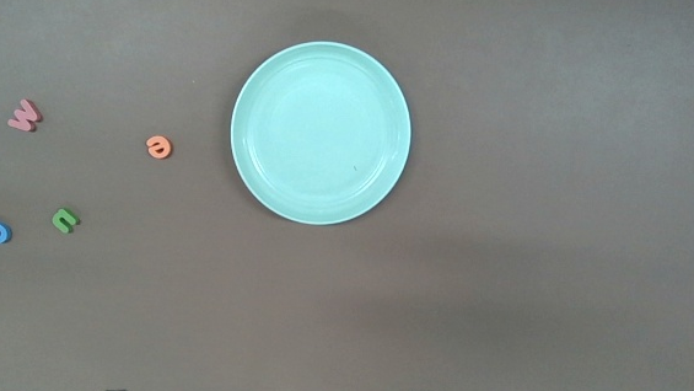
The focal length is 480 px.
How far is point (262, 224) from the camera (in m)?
0.573
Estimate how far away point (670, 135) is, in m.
0.552
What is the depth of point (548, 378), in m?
0.628
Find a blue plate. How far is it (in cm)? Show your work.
Position in the image: (321, 116)
Edges: (320, 42), (320, 224)
Span in the image = 224 - 42 = 182 px
Real span ≈ 19.9 cm
Distance from the camera = focal length · real span / span in the image = 480 · 19.9 / 182 = 52.5 cm
